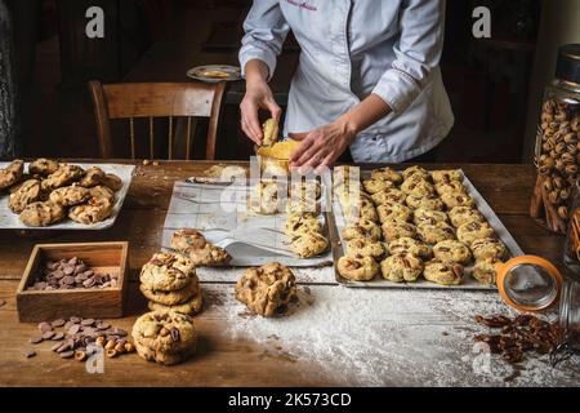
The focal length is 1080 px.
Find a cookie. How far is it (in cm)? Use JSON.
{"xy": [165, 332], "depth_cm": 142.7}
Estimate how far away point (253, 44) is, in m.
2.312
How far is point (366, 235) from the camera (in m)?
1.751
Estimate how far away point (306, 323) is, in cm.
153.3
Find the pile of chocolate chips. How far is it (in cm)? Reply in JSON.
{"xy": [81, 337], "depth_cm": 147.8}
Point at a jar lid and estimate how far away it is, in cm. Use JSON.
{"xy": [529, 283], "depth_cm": 156.2}
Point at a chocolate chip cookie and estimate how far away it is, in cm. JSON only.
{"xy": [267, 289], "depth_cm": 153.6}
